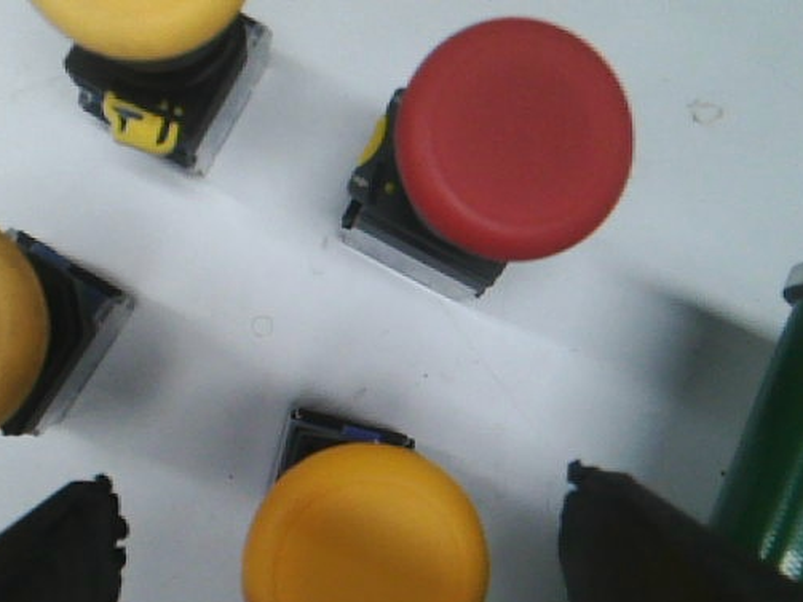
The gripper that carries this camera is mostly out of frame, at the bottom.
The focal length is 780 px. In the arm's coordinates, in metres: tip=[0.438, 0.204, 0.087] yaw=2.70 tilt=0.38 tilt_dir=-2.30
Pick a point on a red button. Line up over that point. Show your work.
Red button: at (514, 126)
Going straight down, the gripper lands at: (333, 567)
Offset right in the picture ≈ 0.027 m
Offset up in the picture ≈ 0.070 m
Picture right, in the arm's axes = (cos(yaw), sin(yaw)) = (cos(2.70), sin(2.70)) = (-0.904, 0.427)
Picture up, in the arm's axes = (-sin(yaw), cos(yaw)) = (-0.427, -0.904)
Move = offset right × picture right + offset up × picture up = 0.027 × (-0.904, 0.427) + 0.070 × (-0.427, -0.904) = (-0.054, -0.052) m
New position = tip + move = (0.438, 0.204) + (-0.054, -0.052) = (0.384, 0.152) m
Distance to move = √((-0.054)² + (-0.052)²) = 0.075 m
Lined up to begin with (within 0.02 m)? 0.075 ≥ 0.02, so no
